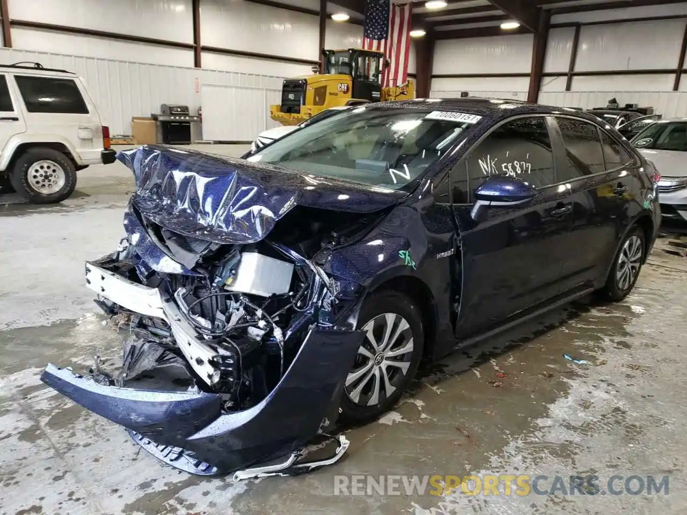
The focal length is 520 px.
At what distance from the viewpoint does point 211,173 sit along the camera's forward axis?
2.30 m

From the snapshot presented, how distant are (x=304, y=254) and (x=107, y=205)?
6.38 m

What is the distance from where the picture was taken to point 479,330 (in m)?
2.94

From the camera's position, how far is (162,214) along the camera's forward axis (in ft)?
7.76

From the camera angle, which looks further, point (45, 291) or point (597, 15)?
point (597, 15)

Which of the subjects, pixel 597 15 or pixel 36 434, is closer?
pixel 36 434

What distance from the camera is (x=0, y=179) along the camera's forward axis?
25.4 ft

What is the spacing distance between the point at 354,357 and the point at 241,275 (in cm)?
57

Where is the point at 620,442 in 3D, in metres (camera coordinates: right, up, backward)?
(1.33, -0.89, -2.51)

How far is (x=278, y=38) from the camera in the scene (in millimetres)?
18453

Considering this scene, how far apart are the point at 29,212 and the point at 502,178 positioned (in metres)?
6.58

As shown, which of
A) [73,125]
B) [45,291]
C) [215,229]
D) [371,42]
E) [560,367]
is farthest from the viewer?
[371,42]

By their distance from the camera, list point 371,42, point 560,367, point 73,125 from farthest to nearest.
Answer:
1. point 371,42
2. point 73,125
3. point 560,367

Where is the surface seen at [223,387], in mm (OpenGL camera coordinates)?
(-455, -491, -1969)

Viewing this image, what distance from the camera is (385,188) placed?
8.52ft

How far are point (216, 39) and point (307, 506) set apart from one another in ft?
57.1

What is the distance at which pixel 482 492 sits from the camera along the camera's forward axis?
2.14m

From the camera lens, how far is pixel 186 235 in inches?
85.6

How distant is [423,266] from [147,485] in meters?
1.49

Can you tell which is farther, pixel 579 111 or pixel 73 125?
pixel 73 125

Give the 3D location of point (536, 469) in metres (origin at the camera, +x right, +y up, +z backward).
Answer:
(0.85, -0.93, -2.29)

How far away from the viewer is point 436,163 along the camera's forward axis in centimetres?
269

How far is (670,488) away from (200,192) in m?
2.38
